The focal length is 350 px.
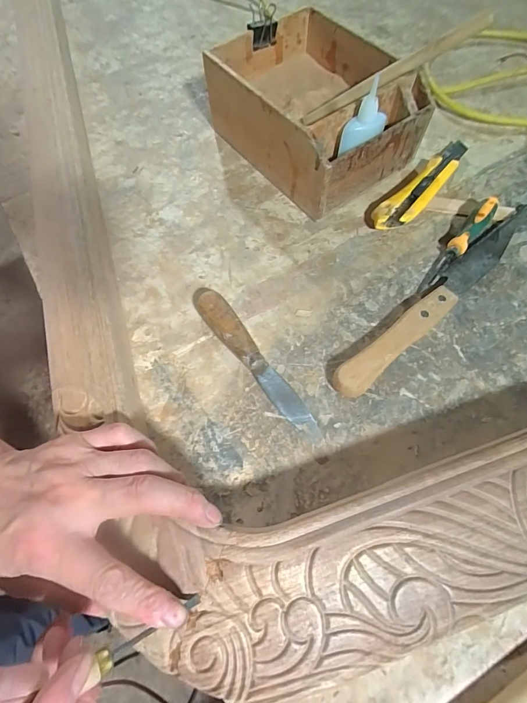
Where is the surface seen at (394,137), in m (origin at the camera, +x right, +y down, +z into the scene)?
(0.132, -0.215, 0.353)

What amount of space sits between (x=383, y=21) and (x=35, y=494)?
0.78 metres

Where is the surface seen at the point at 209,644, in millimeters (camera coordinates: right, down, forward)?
(-32, 174, 209)

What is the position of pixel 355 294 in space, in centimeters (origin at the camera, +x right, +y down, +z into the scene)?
(9.1, -5.7, 34.8)

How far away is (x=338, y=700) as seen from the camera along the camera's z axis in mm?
222

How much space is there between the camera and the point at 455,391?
12.05 inches

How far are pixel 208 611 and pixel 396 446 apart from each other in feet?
0.59

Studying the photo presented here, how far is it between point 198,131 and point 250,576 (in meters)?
0.49

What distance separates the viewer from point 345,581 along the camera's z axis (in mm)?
216

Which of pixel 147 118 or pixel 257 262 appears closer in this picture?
pixel 257 262

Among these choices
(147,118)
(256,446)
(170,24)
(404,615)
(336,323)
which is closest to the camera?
(404,615)

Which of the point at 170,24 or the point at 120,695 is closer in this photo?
the point at 170,24

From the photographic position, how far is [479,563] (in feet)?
0.74

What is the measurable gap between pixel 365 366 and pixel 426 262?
14.8 centimetres

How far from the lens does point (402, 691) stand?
0.735 feet

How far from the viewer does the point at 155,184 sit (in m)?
0.41

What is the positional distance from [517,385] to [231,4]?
0.73m

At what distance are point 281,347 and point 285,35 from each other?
1.242ft

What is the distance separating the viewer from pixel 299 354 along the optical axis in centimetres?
32.0

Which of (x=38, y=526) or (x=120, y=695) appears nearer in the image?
(x=38, y=526)

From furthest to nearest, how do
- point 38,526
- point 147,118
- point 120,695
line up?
point 120,695, point 147,118, point 38,526

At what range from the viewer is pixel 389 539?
0.733 feet

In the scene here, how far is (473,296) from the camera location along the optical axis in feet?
1.13
